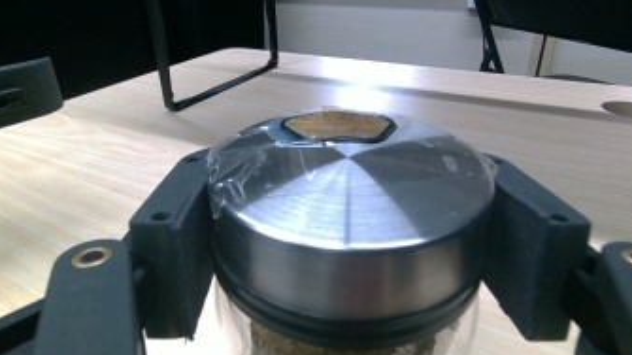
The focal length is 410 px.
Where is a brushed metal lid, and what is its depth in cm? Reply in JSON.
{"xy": [351, 193], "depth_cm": 7.8}
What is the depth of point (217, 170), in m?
0.090
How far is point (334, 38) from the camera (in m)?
1.751
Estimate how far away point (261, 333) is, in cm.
7.7
